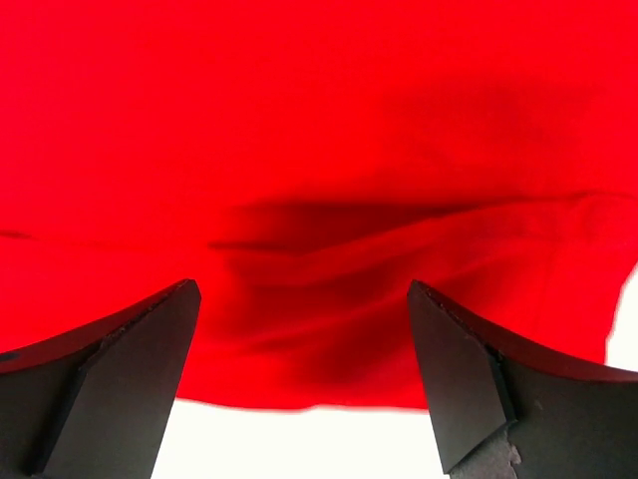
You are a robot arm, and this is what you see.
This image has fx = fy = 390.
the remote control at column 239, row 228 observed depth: Not in frame.
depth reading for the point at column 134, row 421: 9.8 cm.
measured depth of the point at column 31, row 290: 19.9 cm.
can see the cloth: Y.
